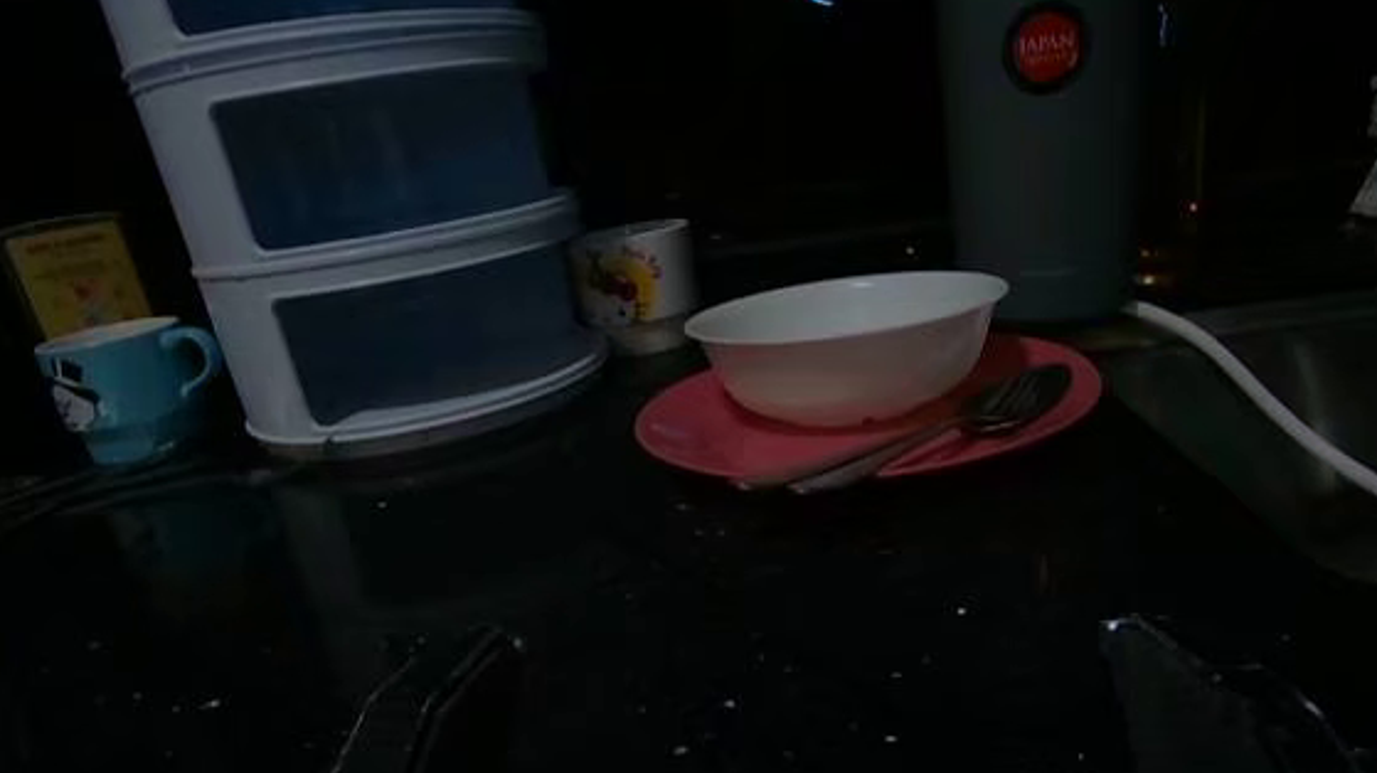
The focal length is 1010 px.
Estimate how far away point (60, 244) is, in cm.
65.9
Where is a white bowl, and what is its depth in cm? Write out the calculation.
Pixel: (860, 348)
Opposite edges: (714, 367), (983, 337)
Apparent size = sqrt((983 - 714)**2 + (367 - 337)**2) = 271 px
Physical size ~ 12.4 cm
Depth = focal length * physical size / apparent size = 1010 * 12.4 / 271 = 46.2 cm
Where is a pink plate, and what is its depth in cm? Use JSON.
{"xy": [690, 427], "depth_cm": 49.4}
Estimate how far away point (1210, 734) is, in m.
0.085
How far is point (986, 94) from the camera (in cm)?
58.2
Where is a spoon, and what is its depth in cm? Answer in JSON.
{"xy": [1003, 404], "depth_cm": 45.2}
